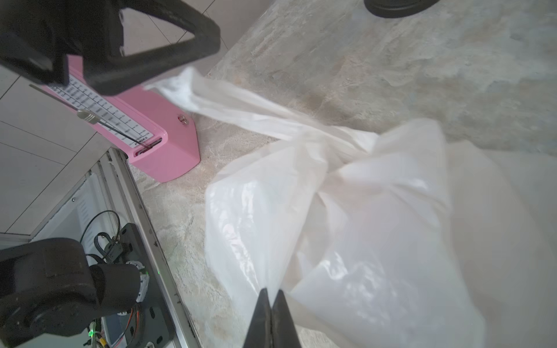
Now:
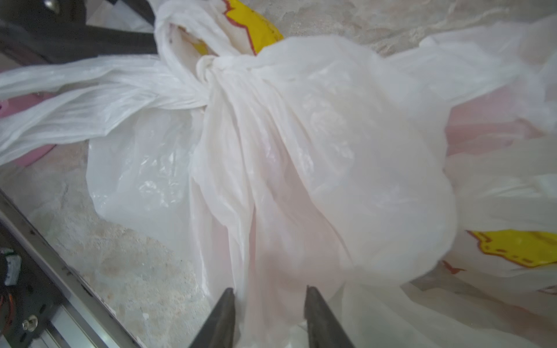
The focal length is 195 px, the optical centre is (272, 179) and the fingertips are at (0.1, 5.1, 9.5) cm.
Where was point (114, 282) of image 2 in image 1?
[221, 346]
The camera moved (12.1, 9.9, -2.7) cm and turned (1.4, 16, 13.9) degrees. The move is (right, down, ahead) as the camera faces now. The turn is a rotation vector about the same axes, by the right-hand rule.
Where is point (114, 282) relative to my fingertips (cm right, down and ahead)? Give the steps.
In image 1: (221, 346)
Lens distortion: small
With the camera's turn undone = (221, 346) rotated by (-1.4, -16, -13.9) degrees = (205, 385)
Parallax in y = 385 - 282 = 103 px
Pixels from centre = 385 - 179 = 206 px
Depth = (focal length * move down - pixels from centre * move ahead) / parallax = (195 * 9.9 - 206 * (-2.7)) / 103 = (1930.5 - (-556.2)) / 103 = 2486.7 / 103 = 24.1 cm
Right of the camera ≈ -19.5 cm
Down from the camera ≈ 11.9 cm
From the fingertips = (right, down, depth) - fingertips = (-19.5, 11.9, 24.1) - (0.1, 5.1, 9.5) = (-19.6, 6.8, 14.6) cm
If I closed now, would that point be between the fingertips? no
